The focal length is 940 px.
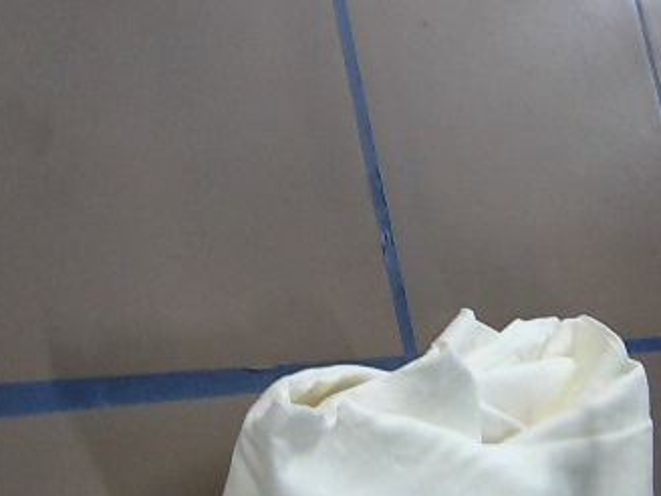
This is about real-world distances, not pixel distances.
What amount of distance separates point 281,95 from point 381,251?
8.5cm

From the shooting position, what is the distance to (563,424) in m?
0.341

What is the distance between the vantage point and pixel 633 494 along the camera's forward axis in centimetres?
34.1

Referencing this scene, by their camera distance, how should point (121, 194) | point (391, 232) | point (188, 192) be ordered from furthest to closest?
point (391, 232) > point (188, 192) > point (121, 194)

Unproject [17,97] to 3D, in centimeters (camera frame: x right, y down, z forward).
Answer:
(-10.4, -5.0, 31.4)

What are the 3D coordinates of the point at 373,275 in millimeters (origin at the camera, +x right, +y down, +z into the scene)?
(20, 12, 428)

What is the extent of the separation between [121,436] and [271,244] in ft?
0.356

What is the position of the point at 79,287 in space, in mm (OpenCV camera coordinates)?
(-83, 13, 311)

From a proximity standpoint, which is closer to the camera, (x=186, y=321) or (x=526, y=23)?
(x=186, y=321)

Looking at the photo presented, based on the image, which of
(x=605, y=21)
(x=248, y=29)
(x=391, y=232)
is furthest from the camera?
(x=605, y=21)

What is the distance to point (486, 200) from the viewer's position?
0.518 meters

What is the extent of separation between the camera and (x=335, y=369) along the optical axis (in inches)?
12.83

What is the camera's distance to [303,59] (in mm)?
433

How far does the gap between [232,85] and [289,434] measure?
0.529 feet

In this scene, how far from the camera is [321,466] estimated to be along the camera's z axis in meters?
0.299

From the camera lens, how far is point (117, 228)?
33.0 cm

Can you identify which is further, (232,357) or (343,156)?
(343,156)

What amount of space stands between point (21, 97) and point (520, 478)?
210mm

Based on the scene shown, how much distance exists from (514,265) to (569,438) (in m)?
0.194

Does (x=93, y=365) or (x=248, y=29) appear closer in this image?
(x=93, y=365)

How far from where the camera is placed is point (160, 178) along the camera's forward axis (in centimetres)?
35.0

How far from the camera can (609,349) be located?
1.274 ft

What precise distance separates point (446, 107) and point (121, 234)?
0.240 meters
